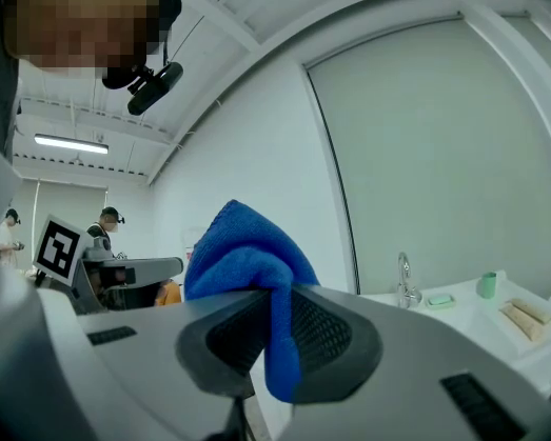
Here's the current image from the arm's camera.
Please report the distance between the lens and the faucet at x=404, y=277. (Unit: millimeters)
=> 557 mm
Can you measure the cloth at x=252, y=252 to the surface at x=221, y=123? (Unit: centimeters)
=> 194.6 cm
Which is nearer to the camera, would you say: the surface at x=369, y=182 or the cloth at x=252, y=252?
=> the cloth at x=252, y=252
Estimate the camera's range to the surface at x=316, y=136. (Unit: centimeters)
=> 90.6 cm
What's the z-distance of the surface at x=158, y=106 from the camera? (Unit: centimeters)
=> 157.1 cm
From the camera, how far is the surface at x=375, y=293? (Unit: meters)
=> 0.817 m
